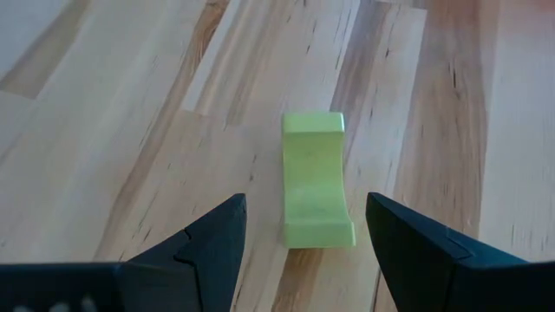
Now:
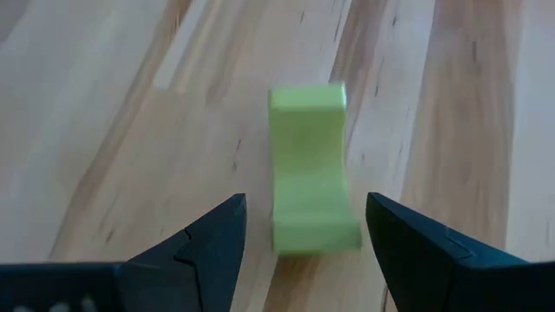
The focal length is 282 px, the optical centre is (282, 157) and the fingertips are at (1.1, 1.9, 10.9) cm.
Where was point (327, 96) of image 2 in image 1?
[329, 122]
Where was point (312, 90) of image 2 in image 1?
[317, 118]
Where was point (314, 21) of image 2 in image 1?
[318, 54]
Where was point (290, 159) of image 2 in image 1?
[299, 172]
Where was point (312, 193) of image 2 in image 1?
[316, 201]
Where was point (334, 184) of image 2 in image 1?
[333, 193]
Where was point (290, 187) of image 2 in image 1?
[297, 196]
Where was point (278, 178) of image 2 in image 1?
[288, 189]
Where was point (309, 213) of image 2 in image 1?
[314, 216]
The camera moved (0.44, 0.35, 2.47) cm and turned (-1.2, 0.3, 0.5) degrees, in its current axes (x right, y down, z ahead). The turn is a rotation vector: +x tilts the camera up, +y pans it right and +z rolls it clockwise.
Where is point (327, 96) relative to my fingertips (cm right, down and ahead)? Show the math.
In image 1: (329, 122)
Lens distortion: small
Corrected for the turn = (329, 122) rotated by (1.2, -0.3, -0.5) degrees = (327, 116)
Shift in y = 116 - 96 = 20 px
Pixels from centre = 116 - 157 = -41 px
Depth = (focal length × move down - pixels from centre × move ahead) / shift = (282 × 0.35 - (-41) × 2.47) / 20 = (98.7 - (-101.27)) / 20 = 199.97 / 20 = 10.0 cm
Right of the camera = (x - centre x) × depth / focal length = (327 - 282) × 10.0 / 282 = 1.6 cm
Down from the camera = (y - centre y) × depth / focal length = (96 - 157) × 10.0 / 282 = -2.2 cm
From the fingertips = (right, down, depth) - fingertips = (1.6, -2.2, 10.0) - (1.1, 1.9, 10.9) = (0.5, -4.1, -0.9) cm
Between the fingers? no
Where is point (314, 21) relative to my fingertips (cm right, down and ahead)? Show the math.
In image 1: (318, 54)
Lens distortion: small
Corrected for the turn = (318, 54) rotated by (1.2, -0.3, -0.5) degrees = (316, 47)
Shift in y = 47 - 21 = 26 px
Pixels from centre = 47 - 157 = -110 px
Depth = (focal length × move down - pixels from centre × move ahead) / shift = (282 × 0.35 - (-110) × 2.47) / 26 = (98.7 - (-271.7)) / 26 = 370.4 / 26 = 14.2 cm
Right of the camera = (x - centre x) × depth / focal length = (314 - 282) × 14.2 / 282 = 1.6 cm
Down from the camera = (y - centre y) × depth / focal length = (21 - 157) × 14.2 / 282 = -6.8 cm
From the fingertips = (right, down, depth) - fingertips = (1.6, -6.8, 14.2) - (1.1, 1.9, 10.9) = (0.5, -8.7, 3.3) cm
Between the fingers? no
